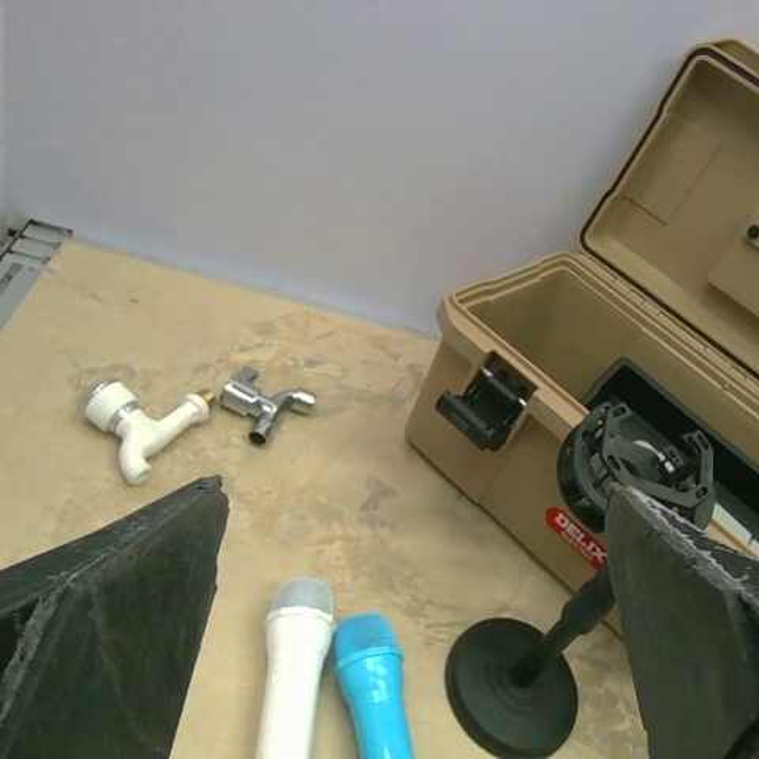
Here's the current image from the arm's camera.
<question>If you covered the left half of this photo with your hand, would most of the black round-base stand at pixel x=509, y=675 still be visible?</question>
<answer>yes</answer>
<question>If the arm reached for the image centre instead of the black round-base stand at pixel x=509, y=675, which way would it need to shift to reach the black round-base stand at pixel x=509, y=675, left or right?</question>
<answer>right</answer>
